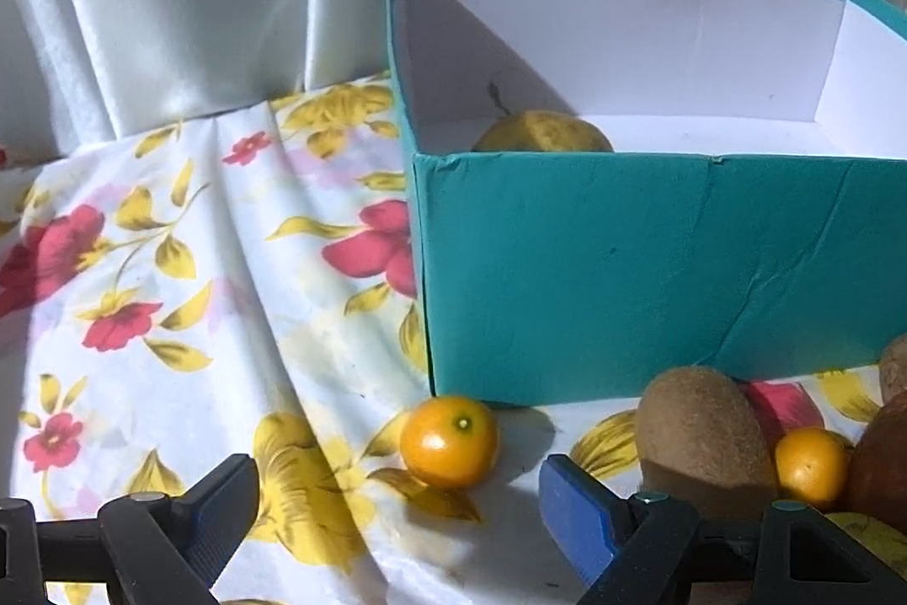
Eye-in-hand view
Does a 3 in opening suffice to grasp the small orange fruit located at (447, 443) across its width? Reply YES or NO.
=> YES
checking depth order, the teal box or the yellow fruit located at (531, 131) nearer the camera?
=> teal box
For this image, determine the depth of the small orange fruit located at (447, 443). Answer in inches. No need to be exact. Digits only.
=> 7
